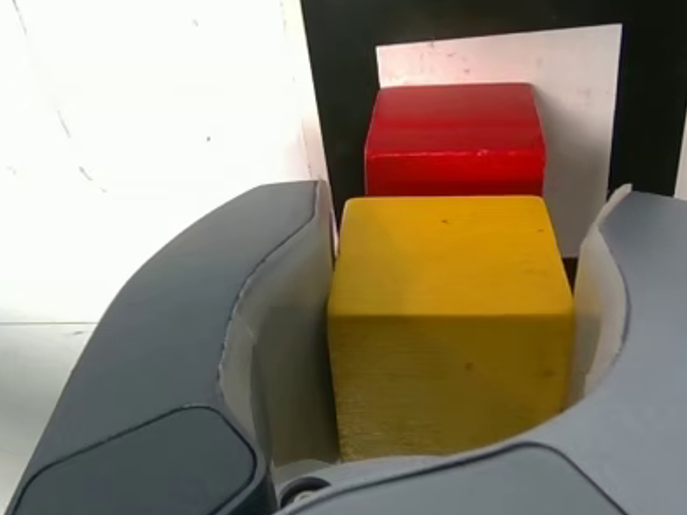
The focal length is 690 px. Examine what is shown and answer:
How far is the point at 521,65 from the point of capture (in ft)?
0.581

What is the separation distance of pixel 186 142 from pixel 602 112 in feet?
0.384

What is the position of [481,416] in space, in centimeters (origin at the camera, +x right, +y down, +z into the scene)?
(2.4, 2.7, 11.9)

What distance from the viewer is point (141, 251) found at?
228 millimetres

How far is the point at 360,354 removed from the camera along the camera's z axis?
11.6 centimetres

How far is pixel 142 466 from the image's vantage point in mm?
70

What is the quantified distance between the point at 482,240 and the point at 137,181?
126mm

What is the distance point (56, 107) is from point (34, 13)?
28mm

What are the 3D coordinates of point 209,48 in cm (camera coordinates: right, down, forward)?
(-3.6, -5.7, 18.5)

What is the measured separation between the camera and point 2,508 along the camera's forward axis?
1.089ft

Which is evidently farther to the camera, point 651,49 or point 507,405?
point 651,49

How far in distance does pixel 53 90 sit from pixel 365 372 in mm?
137

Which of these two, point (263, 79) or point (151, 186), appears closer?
point (263, 79)

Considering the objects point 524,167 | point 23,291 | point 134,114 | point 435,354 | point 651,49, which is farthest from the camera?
point 23,291

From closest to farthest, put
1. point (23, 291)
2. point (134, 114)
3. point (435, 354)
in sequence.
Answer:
point (435, 354) < point (134, 114) < point (23, 291)

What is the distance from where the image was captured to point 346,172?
0.662 feet

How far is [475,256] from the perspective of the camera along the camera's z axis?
0.122m

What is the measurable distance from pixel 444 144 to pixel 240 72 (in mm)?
66

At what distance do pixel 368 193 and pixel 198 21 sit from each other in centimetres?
6.9

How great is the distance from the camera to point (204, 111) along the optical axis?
19.6 centimetres

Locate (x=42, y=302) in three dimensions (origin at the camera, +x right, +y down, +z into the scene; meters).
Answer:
(-0.110, 0.016, 0.247)

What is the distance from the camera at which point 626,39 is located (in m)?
0.170
